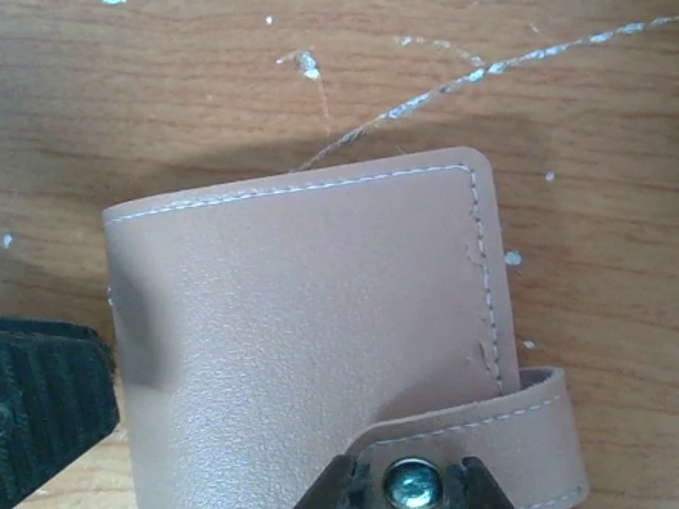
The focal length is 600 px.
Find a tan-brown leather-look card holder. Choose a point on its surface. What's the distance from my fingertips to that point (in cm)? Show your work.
Where the fingertips would meet: pixel (411, 482), depth ≈ 9.6 cm
Tan-brown leather-look card holder: pixel (308, 318), depth ≈ 10.1 cm
Forward = object depth − fingertip depth = 10.1 − 9.6 = 0.5 cm
Right of the fingertips ≈ -1.7 cm
Down from the fingertips ≈ -2.6 cm
Total distance = √(forward² + right² + down²) = √(0.5² + (-1.7)² + (-2.6)²) = 3.1 cm
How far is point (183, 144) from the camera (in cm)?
12.9
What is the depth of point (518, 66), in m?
0.116
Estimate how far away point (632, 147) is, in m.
0.113
